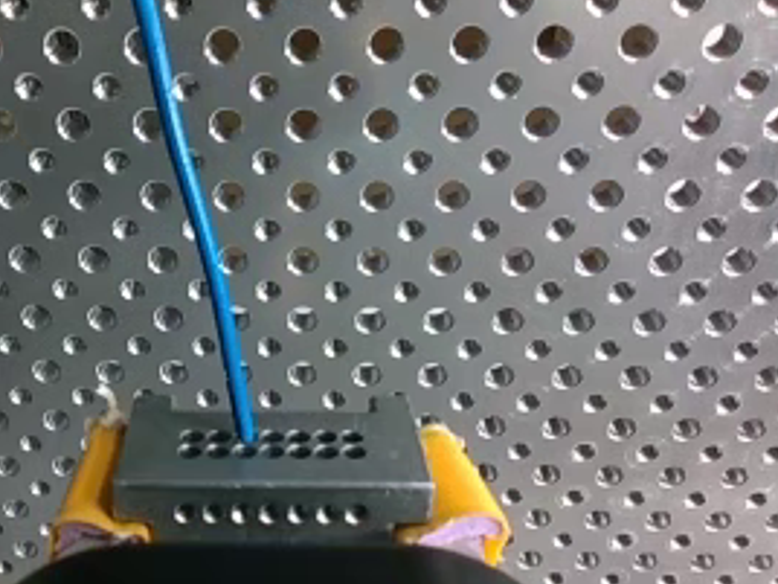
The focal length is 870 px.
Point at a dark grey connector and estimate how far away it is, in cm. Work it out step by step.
Position in the image: (274, 457)
Opposite edges: (114, 469), (428, 469)
Apparent size = 428 - 114 = 314 px
Physical size: about 4.1 cm
Depth = focal length * physical size / apparent size = 870 * 4.1 / 314 = 11.4 cm
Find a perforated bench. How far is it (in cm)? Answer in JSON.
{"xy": [584, 210], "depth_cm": 23.5}
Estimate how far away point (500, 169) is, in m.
0.231
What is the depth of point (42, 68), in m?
0.221
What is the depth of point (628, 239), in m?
0.240
